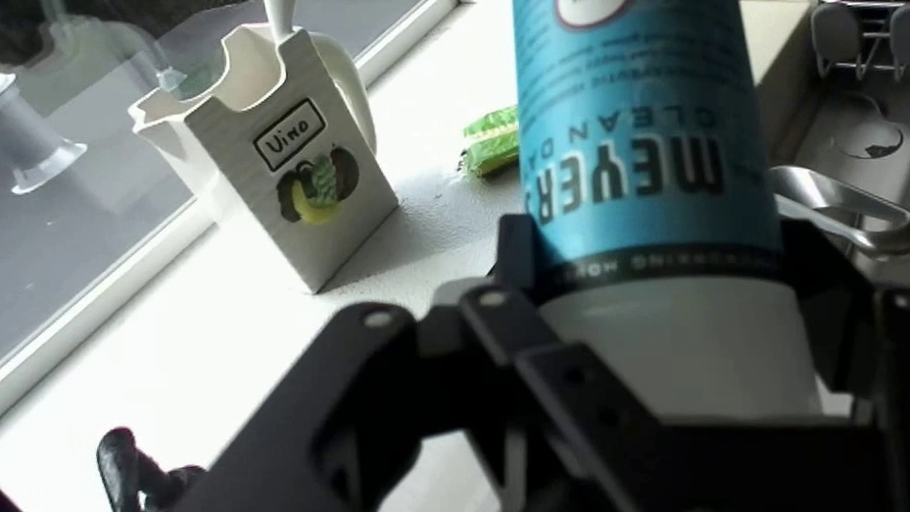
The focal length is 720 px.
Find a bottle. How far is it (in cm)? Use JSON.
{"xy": [643, 158], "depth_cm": 14.1}
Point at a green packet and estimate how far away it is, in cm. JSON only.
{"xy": [490, 153], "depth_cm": 60.6}
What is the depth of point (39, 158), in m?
0.684
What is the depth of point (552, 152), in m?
0.152
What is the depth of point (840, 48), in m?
0.603
